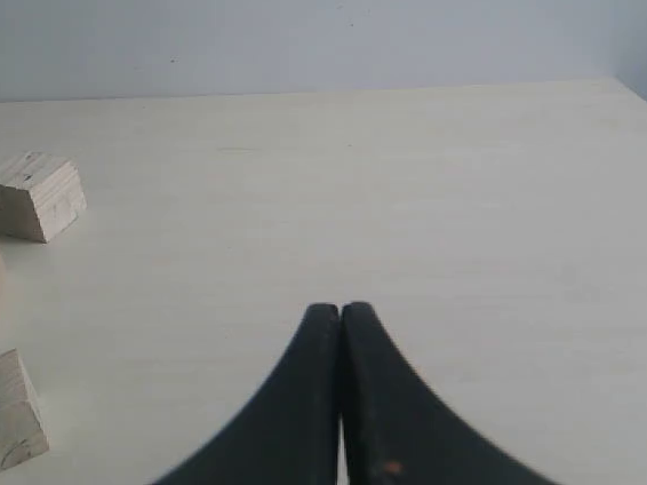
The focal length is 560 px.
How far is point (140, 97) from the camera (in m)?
0.679
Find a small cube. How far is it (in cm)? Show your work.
Pixel: (33, 198)
Edges: (20, 156), (50, 239)
Size in the image = sqrt((50 - 20)^2 + (239 - 156)^2) = 88 px
Physical size: about 7.1 cm
Distance = focal length * physical size / size in the image = 560 * 7.1 / 88 = 45.2 cm
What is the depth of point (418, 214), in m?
0.471
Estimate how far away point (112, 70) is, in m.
0.661
